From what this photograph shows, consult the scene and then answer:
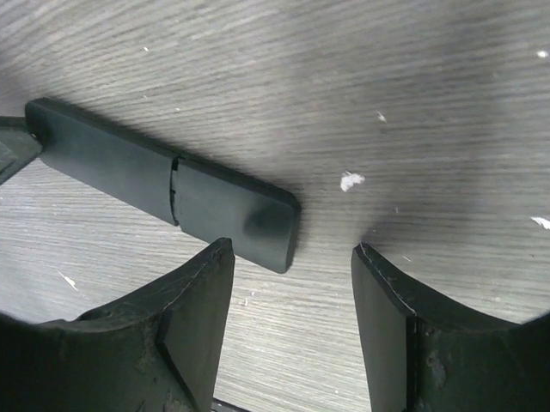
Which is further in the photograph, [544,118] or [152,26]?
[152,26]

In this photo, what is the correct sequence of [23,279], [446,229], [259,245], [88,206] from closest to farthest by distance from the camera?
[446,229], [259,245], [88,206], [23,279]

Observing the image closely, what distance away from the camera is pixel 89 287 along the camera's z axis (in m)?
0.307

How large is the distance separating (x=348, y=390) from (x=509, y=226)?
0.136m

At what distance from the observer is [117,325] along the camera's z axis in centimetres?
6.3

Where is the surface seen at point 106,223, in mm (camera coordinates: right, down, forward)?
(-105, 11, 240)

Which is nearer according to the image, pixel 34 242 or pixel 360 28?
pixel 360 28

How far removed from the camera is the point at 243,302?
0.210m

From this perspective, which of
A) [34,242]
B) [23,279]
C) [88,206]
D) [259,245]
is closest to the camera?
[259,245]

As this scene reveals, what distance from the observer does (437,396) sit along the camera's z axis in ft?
0.198

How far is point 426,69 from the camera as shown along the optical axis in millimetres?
104

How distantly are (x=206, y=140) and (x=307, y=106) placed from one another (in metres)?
0.052

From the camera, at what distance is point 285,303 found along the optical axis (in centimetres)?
19.1

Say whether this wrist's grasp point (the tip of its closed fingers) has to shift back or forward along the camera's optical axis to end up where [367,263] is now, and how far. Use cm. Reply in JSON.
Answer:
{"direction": "back", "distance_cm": 3.6}

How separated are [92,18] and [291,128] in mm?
98

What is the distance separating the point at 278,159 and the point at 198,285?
6.6 cm

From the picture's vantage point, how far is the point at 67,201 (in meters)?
0.251

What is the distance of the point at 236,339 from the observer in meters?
0.234

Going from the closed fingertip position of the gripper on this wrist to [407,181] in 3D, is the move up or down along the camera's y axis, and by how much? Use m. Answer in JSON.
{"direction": "up", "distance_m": 0.026}

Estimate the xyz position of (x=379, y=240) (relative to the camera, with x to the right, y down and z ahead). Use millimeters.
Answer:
(41, 14, 142)

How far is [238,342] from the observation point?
0.773 ft

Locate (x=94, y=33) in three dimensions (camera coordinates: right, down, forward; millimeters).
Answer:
(-77, -74, 163)

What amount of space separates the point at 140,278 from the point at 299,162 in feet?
0.542

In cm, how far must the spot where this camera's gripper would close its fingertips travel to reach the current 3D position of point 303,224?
1.4

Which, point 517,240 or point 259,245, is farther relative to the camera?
point 259,245

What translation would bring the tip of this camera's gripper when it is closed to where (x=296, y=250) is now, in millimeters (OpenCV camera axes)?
(3, 3, 18)

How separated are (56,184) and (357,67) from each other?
0.215 metres
